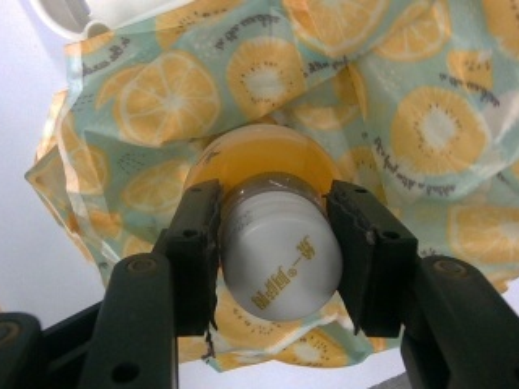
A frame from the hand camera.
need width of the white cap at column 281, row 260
0.031m

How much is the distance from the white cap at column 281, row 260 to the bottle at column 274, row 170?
0.046m

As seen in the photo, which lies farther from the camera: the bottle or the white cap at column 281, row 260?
the bottle

